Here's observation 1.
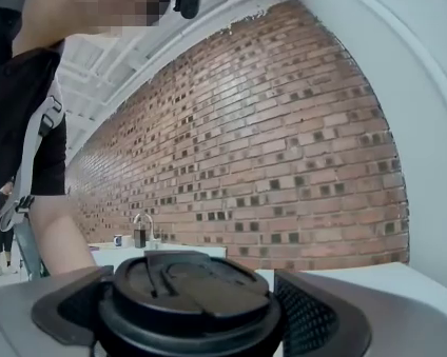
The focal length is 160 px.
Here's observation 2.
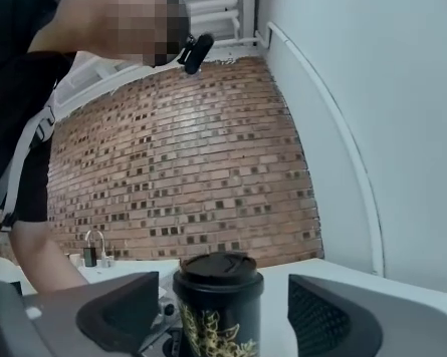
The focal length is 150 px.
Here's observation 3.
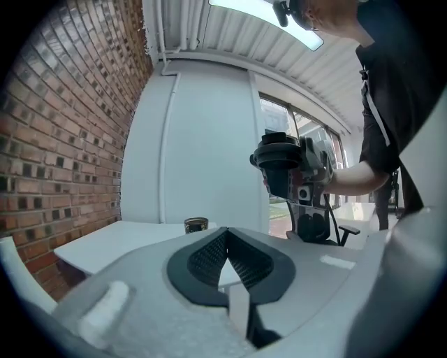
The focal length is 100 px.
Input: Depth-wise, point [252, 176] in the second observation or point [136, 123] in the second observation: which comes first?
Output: Point [252, 176] in the second observation
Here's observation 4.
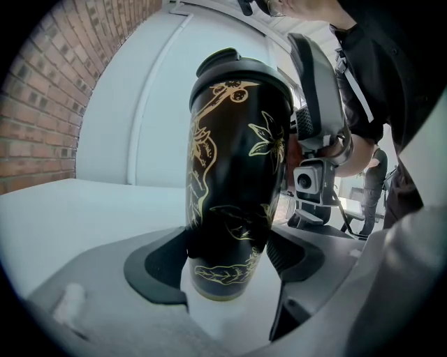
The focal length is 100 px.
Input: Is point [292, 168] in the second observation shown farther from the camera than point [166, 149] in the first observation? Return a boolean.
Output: False
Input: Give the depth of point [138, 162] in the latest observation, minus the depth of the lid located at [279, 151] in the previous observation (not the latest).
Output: 30.7cm
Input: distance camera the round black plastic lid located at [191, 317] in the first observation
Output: About 4.7cm
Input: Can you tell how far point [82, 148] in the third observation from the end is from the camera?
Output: About 110.3cm
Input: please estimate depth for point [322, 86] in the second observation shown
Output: About 58.6cm
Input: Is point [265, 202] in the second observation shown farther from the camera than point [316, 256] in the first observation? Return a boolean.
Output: True
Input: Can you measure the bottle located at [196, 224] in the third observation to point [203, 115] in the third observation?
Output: About 97.0cm
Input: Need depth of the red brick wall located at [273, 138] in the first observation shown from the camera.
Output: About 77.1cm
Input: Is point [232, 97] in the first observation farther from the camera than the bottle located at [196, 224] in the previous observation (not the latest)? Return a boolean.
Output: True
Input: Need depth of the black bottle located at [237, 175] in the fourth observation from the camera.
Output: About 7.0cm
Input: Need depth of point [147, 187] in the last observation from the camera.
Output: About 43.7cm
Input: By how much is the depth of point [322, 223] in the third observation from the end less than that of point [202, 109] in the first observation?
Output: 27.4cm
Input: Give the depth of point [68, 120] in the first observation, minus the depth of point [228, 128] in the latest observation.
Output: 190.0cm
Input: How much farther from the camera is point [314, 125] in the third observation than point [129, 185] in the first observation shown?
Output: 70.0cm
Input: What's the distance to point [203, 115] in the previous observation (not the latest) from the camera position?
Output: About 92.9cm
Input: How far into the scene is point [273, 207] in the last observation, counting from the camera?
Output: About 8.4cm
